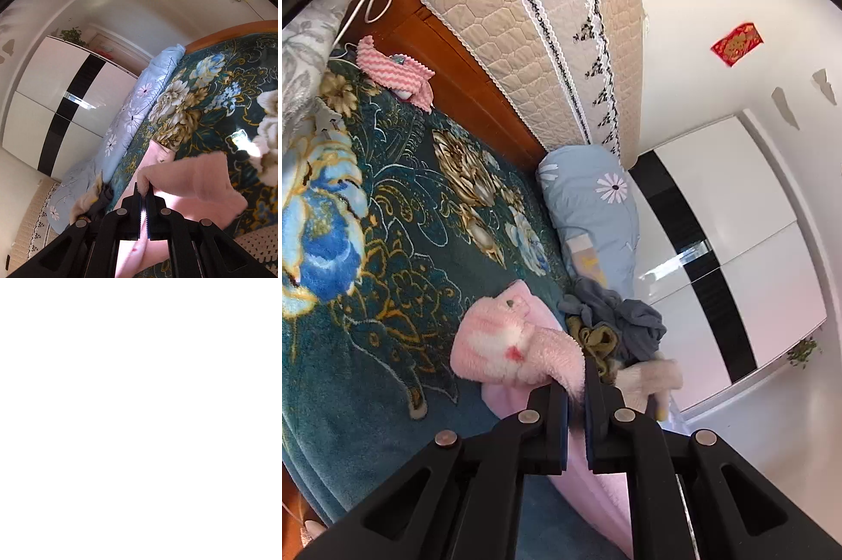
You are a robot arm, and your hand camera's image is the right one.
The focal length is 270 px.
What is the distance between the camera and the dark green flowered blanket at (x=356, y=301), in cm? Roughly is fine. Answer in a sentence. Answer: The distance from the camera to the dark green flowered blanket at (x=356, y=301) is 15 cm.
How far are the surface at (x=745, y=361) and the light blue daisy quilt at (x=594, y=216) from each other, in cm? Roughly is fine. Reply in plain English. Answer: Straight-line distance, the surface at (x=745, y=361) to the light blue daisy quilt at (x=594, y=216): 194 cm.
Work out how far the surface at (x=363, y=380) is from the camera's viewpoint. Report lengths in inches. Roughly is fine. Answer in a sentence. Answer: Relative to the camera, the surface at (x=363, y=380) sits at a depth of 5 in.
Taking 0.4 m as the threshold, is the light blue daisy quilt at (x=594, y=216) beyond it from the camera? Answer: Yes
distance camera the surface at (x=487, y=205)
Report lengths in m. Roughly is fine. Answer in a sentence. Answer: Along the camera's viewing axis, the surface at (x=487, y=205) is 0.51 m out.
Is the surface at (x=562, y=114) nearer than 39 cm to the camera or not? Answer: No
